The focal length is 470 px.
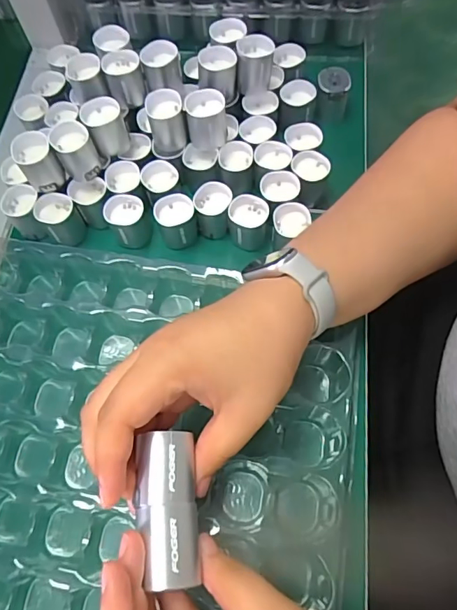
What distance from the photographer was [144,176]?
0.38m

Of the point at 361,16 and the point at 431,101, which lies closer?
the point at 361,16

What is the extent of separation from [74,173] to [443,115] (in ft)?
0.91

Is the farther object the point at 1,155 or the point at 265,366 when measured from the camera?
the point at 1,155

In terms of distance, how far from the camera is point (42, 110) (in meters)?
0.42

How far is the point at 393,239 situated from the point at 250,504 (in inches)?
7.52

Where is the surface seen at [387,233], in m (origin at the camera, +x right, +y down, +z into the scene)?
(0.096, -0.043, 0.287)

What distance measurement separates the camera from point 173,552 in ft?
0.71

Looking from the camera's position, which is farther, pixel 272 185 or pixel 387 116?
pixel 387 116

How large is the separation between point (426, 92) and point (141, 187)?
4.667ft

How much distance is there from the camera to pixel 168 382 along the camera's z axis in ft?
0.73

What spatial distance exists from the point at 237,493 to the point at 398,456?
19.0cm

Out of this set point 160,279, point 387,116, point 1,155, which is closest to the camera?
point 160,279

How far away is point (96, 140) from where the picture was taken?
0.36 metres

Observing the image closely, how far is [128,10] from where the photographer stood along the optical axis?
0.46 m

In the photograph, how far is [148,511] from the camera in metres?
0.23

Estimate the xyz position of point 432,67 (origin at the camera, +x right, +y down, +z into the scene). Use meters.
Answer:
(0.640, -0.743, 1.480)

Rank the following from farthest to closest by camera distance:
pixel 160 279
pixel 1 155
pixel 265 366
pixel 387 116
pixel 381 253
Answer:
pixel 387 116 → pixel 1 155 → pixel 160 279 → pixel 381 253 → pixel 265 366

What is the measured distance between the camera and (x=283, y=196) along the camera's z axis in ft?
1.27

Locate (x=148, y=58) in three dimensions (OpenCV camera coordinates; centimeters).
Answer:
(-6.6, -20.3, 38.9)

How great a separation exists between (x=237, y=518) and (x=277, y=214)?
216 millimetres

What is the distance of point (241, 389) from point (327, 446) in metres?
0.10

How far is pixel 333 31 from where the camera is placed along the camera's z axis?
1.495ft
